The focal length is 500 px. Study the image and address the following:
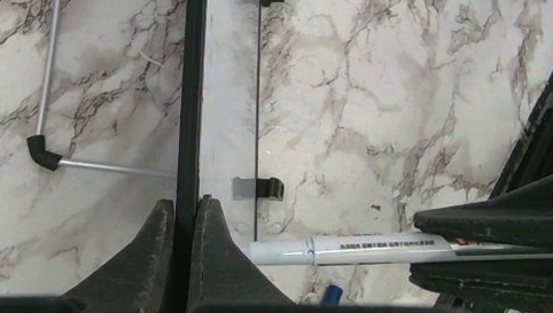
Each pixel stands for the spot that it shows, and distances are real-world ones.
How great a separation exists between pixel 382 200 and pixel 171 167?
18.5 centimetres

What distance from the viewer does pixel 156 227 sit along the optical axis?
4.46 inches

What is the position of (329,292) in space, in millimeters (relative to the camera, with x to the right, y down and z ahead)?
(38, 102, 381)

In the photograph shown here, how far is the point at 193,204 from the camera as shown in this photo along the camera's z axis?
0.129 metres

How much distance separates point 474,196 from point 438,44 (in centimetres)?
14.9

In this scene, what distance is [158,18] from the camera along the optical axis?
1.157ft

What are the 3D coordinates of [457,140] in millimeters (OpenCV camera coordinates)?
(166, -15, 486)

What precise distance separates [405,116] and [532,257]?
1.001 feet

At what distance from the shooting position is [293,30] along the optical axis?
41.4 cm

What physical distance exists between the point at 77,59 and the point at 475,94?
0.380 metres

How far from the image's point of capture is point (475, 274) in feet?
0.521

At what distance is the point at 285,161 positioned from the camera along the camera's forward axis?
38.5 centimetres

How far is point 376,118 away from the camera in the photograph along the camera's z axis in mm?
441

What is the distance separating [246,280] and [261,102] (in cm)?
30.6

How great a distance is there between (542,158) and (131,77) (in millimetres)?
423

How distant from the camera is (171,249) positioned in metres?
0.101

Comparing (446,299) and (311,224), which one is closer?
(311,224)

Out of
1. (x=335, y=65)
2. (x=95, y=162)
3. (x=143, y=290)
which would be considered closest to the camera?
(x=143, y=290)

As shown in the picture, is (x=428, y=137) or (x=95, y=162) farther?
(x=428, y=137)

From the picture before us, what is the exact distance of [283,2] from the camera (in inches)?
16.34

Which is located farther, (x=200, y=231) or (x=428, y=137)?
(x=428, y=137)

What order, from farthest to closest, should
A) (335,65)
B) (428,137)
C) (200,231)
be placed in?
(428,137), (335,65), (200,231)

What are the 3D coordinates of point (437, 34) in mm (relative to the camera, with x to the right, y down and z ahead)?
(154, -118, 502)
